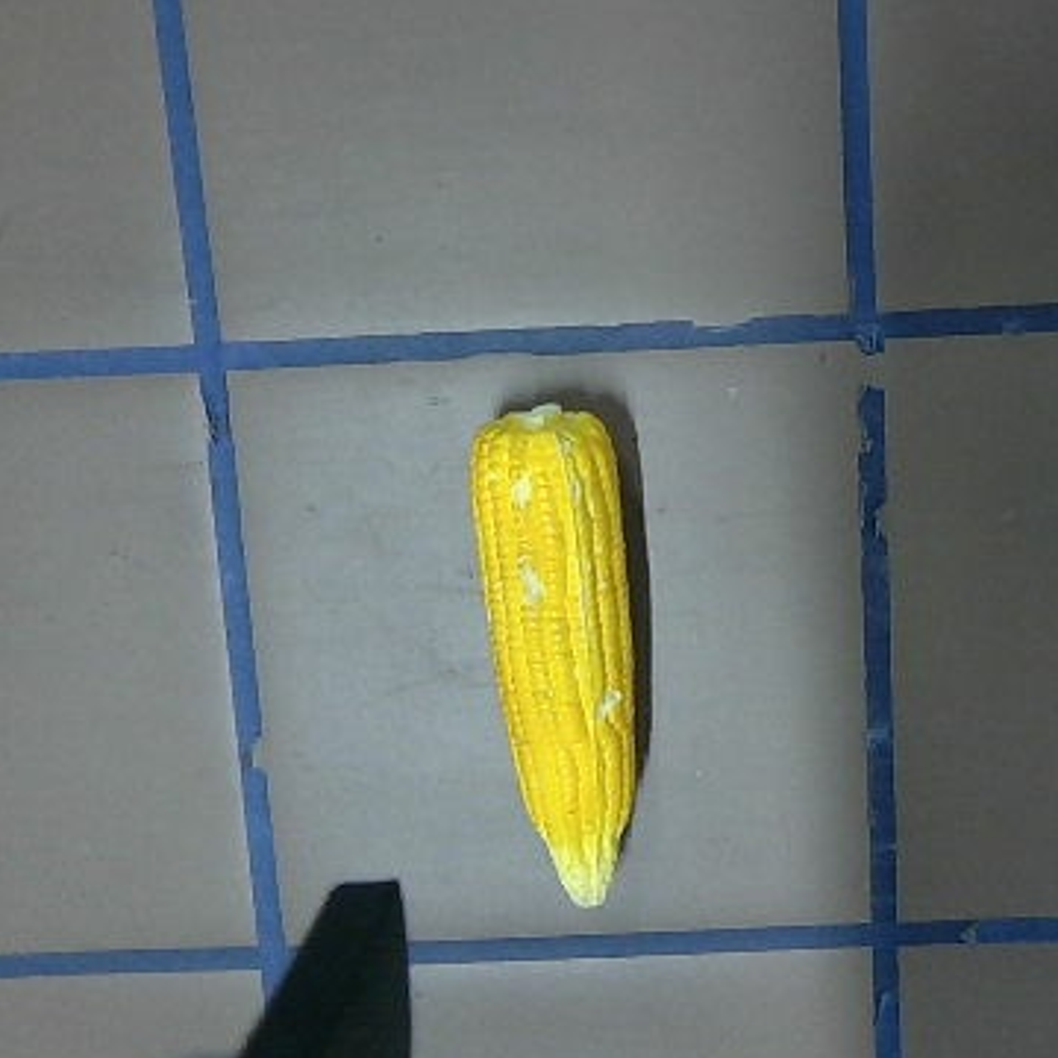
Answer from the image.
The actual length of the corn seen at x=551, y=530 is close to 18.6 centimetres.
